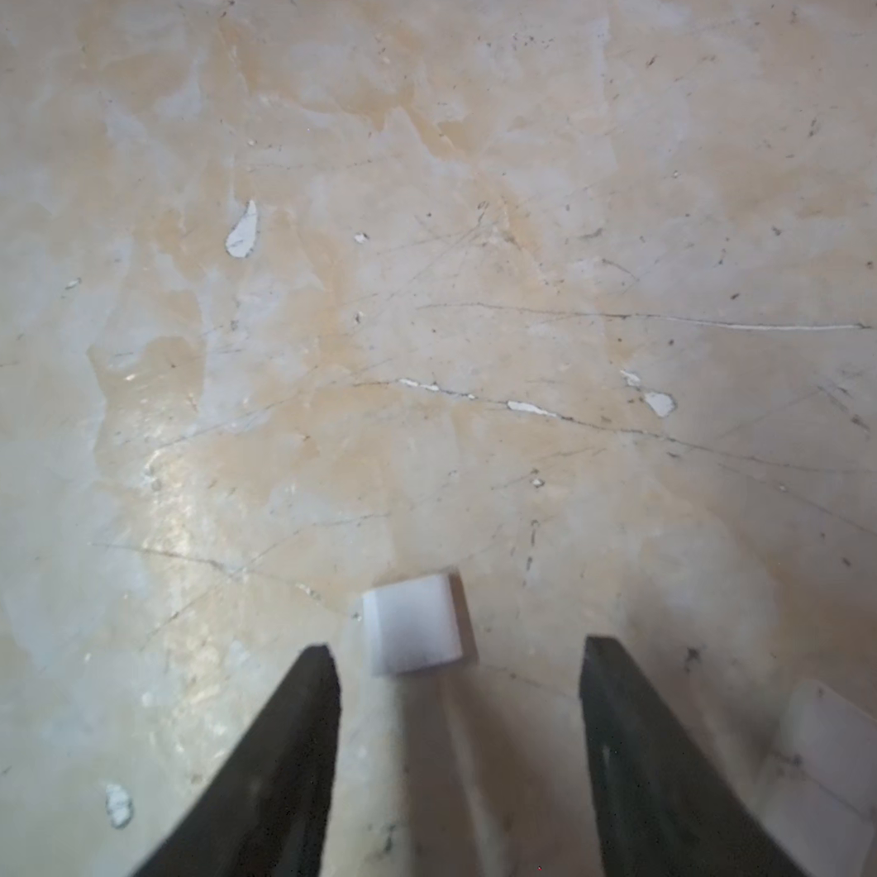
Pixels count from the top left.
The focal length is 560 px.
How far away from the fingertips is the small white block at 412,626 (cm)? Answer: Looks like 2.3 cm.
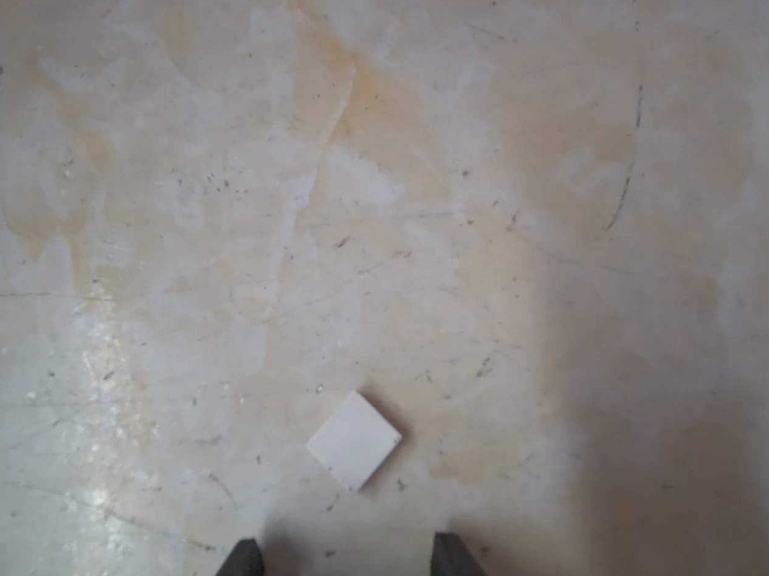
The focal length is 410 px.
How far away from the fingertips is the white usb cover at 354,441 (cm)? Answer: Looks like 2.8 cm.
